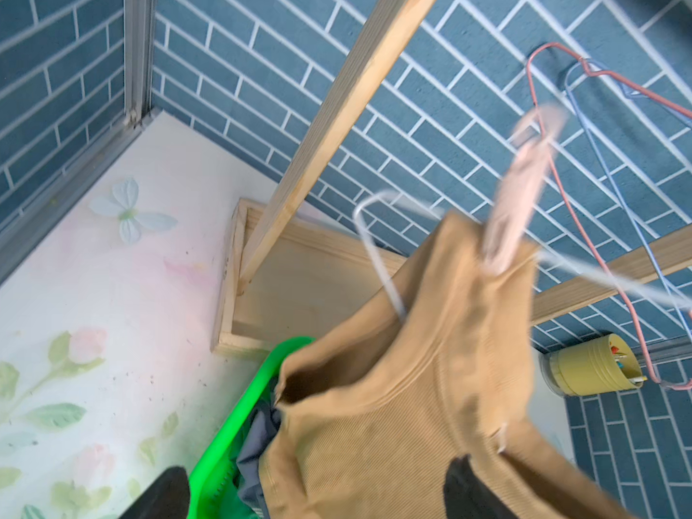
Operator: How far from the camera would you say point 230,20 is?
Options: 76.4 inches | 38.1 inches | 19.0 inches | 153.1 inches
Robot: 19.0 inches
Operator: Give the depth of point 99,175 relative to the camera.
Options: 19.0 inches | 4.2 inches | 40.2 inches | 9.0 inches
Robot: 19.0 inches
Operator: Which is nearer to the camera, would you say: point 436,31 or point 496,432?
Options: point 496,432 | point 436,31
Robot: point 496,432
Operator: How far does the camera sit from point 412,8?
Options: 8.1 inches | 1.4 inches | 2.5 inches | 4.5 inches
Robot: 8.1 inches
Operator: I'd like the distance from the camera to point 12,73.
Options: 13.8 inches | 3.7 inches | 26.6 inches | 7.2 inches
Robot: 13.8 inches
